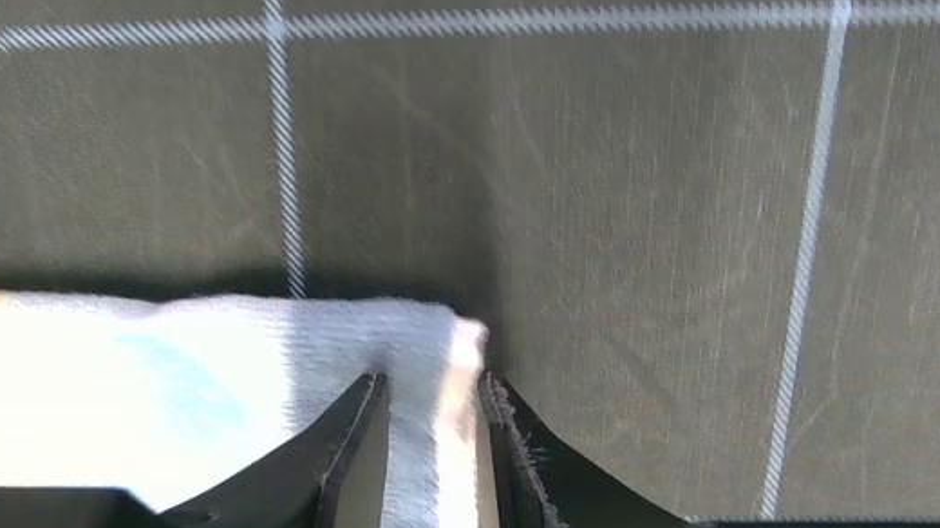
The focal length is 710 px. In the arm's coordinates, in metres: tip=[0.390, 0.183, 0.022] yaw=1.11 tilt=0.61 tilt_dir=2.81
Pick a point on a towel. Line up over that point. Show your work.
Towel: pixel (8, 389)
Spot straight below the gripper: (429, 394)
Error right in the image ≈ -0.096 m
Error up in the image ≈ -0.003 m
Image right, in the arm's axes = (cos(yaw), sin(yaw)) = (cos(1.11), sin(1.11)) = (0.445, 0.896)
Image up, in the arm's axes = (-sin(yaw), cos(yaw)) = (-0.896, 0.445)
Move = error right × image right + error up × image up = -0.096 × (0.445, 0.896) + (-0.003) × (-0.896, 0.445) = (-0.040, -0.087) m
New position = tip + move = (0.390, 0.183) + (-0.040, -0.087) = (0.350, 0.096) m
Length of the move = √((-0.040)² + (-0.087)²) = 0.096 m
Lined up already (within 0.02 m)? 0.096 ≥ 0.02, so no
